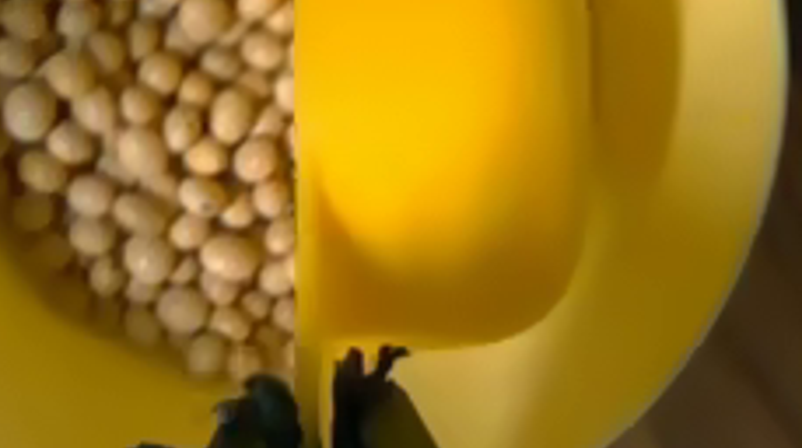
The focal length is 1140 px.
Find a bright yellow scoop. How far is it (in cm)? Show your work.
Location: (439, 82)
Edge pixels: (295, 85), (590, 85)
Span in the image = 590 - 295 = 295 px
True span ≈ 3.4 cm
Depth = focal length × true span / span in the image = 1140 × 3.4 / 295 = 13.1 cm
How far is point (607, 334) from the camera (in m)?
0.147
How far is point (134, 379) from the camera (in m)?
0.163
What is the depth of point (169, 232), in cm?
16.5
